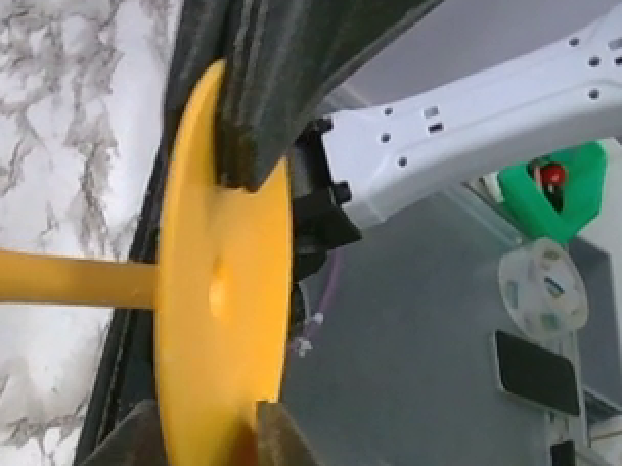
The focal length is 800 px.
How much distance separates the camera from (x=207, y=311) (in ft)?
0.39

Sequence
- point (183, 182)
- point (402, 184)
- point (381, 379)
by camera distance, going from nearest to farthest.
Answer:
1. point (183, 182)
2. point (402, 184)
3. point (381, 379)

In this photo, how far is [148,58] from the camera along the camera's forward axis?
66.1 cm

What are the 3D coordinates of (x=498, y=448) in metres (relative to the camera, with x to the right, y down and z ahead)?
(0.183, 0.212, 0.782)

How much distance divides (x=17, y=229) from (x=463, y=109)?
28.3cm

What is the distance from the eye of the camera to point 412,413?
0.71m

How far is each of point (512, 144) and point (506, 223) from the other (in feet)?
1.74

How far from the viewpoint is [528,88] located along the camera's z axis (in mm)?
473

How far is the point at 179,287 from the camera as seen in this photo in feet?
0.34

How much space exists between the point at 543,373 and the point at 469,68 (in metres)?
0.33

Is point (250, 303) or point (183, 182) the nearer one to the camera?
point (183, 182)

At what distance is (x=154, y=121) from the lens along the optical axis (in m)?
0.63

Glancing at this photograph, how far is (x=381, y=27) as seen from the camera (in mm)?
154

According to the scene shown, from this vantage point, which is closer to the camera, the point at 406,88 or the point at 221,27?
the point at 221,27

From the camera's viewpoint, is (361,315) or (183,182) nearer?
(183,182)

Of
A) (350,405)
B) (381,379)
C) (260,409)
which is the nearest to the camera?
(260,409)

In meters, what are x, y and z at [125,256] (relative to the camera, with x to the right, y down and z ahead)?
(-0.129, 0.017, 0.552)

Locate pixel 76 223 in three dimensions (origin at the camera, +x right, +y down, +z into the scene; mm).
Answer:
(-158, -6, 535)

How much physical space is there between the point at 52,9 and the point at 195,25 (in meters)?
0.54

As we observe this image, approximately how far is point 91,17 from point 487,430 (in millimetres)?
521

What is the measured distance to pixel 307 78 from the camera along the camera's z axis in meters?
0.14

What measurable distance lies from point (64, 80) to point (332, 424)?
33.0cm

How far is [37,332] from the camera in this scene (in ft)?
1.56
